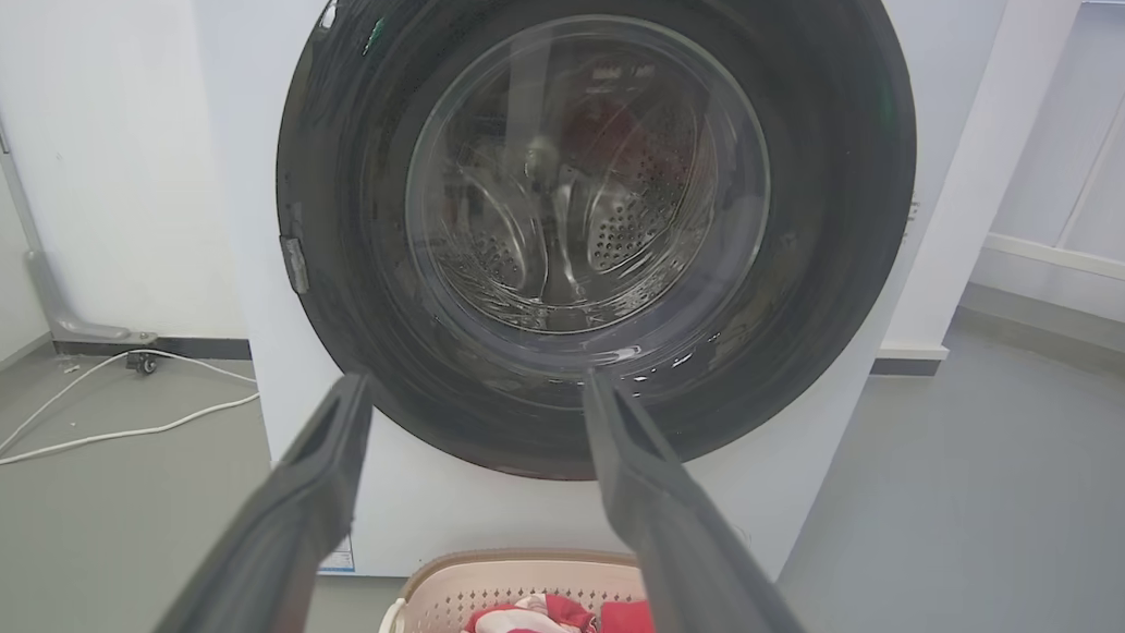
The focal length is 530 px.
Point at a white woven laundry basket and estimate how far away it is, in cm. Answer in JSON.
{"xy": [468, 581], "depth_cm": 55.8}
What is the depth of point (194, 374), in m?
1.138
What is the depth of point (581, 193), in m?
0.489
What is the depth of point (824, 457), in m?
0.572
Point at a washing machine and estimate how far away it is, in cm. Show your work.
Location: (571, 167)
Edge pixels: (239, 274), (896, 274)
Size in pixels = 896 - 239 = 657 px
Actual size ≈ 55.7 cm
Depth = focal length * actual size / size in pixels = 530 * 55.7 / 657 = 44.9 cm
